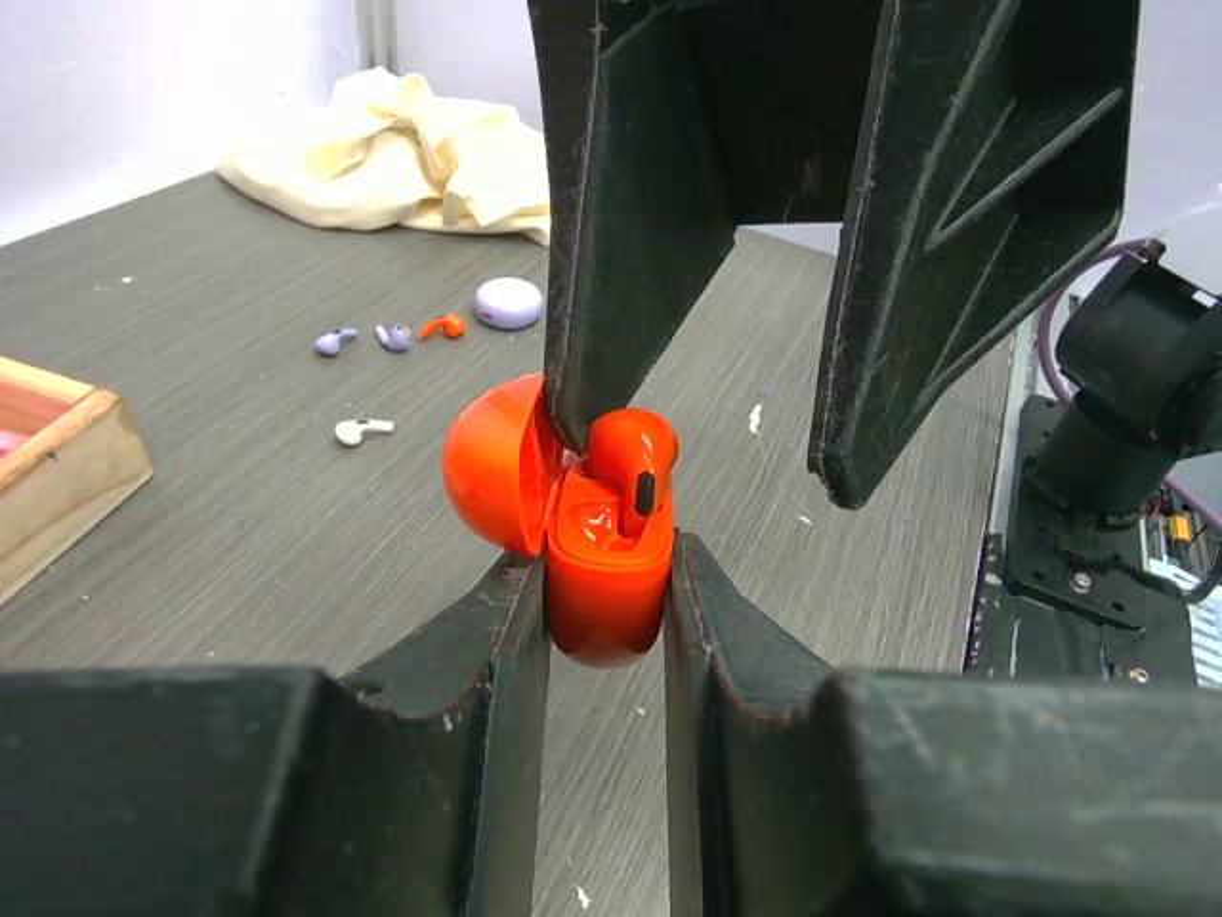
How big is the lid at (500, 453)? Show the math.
True size ≈ 2.8 cm
Opposite edges: (483, 396), (530, 554)
Size in pixels = √((530 − 483)² + (554 − 396)²) = 165 px
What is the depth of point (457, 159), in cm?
59.6
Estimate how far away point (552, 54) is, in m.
0.132
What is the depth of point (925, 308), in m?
0.107
